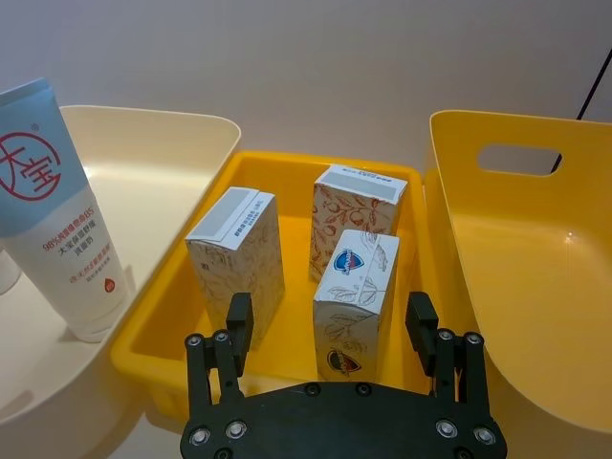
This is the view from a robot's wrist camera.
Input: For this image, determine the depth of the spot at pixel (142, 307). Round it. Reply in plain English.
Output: Somewhere near 0.22 metres.
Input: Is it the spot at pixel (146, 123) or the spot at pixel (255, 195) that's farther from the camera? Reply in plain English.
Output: The spot at pixel (146, 123) is further.
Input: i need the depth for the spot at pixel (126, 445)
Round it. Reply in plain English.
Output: 0.23 metres.
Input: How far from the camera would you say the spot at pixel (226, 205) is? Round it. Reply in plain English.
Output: Maybe 0.25 metres.
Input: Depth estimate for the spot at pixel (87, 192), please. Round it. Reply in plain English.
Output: Roughly 0.24 metres.
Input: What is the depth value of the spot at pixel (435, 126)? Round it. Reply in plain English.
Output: Somewhere near 0.35 metres.
